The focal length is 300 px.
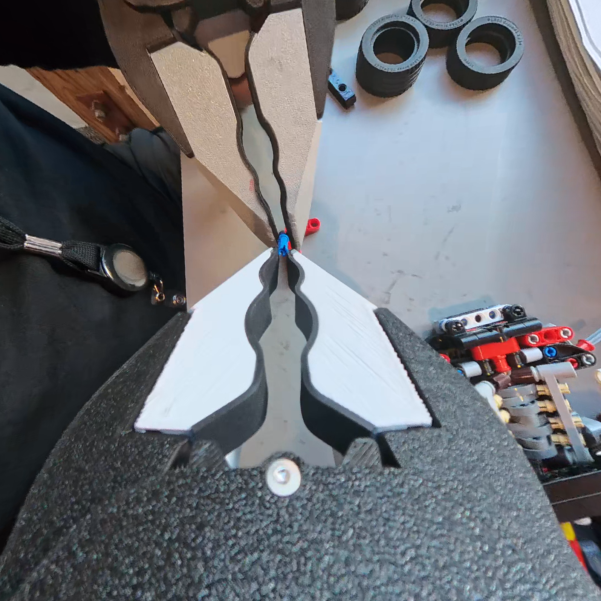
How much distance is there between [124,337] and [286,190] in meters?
0.133

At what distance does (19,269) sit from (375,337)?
0.570ft

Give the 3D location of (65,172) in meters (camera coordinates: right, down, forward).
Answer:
(-0.151, -0.083, 0.183)

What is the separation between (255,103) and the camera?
124 mm

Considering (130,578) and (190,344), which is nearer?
(130,578)

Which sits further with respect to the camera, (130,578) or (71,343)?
(71,343)

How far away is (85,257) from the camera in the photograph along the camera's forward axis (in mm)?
162

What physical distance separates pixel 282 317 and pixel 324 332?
114mm

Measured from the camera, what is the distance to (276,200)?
0.681 feet

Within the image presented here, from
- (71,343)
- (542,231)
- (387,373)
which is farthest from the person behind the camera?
(542,231)

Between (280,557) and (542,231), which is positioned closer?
(280,557)

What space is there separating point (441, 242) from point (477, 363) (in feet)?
0.255

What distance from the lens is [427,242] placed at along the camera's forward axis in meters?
0.199

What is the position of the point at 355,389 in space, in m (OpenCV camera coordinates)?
(0.013, 0.020, 0.074)

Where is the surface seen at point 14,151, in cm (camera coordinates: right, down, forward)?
(-16.2, -8.5, 15.9)

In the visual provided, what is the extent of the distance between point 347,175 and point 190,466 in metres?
0.196

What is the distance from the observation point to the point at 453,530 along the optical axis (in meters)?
0.049

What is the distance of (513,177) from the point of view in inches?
7.81

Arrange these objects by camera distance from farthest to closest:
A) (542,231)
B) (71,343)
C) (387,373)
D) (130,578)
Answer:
(542,231)
(71,343)
(387,373)
(130,578)

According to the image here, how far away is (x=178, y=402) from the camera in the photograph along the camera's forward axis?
0.223ft

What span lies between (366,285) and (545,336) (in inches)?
3.82

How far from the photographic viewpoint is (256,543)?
0.046 meters

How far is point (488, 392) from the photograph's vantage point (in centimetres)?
15.5
